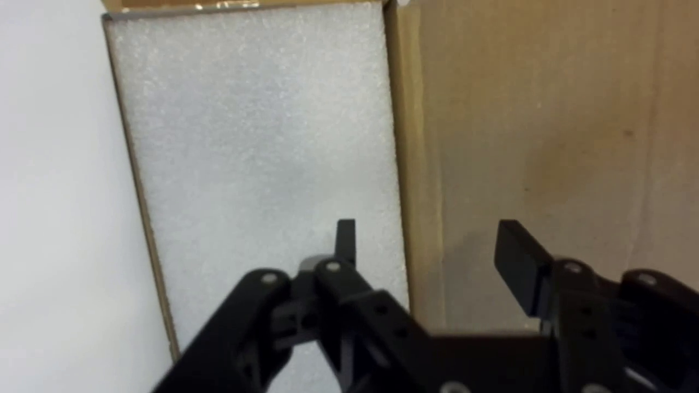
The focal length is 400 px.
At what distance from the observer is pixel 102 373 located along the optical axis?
0.221 m

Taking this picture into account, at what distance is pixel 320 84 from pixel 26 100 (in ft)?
0.455

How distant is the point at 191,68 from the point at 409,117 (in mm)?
105

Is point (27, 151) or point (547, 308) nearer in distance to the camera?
point (547, 308)

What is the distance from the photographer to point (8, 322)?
20.5 centimetres

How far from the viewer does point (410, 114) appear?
20.2cm

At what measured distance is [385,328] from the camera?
0.293 ft

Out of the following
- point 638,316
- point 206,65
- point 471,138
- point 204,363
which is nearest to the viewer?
point 204,363

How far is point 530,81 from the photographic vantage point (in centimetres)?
20.4

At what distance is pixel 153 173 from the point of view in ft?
0.598

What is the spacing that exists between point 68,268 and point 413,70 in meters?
0.203

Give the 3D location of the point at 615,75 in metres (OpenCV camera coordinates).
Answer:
(0.135, -0.063, 0.206)

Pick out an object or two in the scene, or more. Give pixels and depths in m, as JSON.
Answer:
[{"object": "white table", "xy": [49, 180], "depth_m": 0.198}]

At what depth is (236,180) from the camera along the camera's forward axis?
0.628ft

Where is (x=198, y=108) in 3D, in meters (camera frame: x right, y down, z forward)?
(-0.069, -0.041, 0.181)

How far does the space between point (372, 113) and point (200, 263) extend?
11.3cm

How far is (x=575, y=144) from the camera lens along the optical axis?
0.210 meters

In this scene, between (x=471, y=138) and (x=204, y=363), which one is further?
(x=471, y=138)
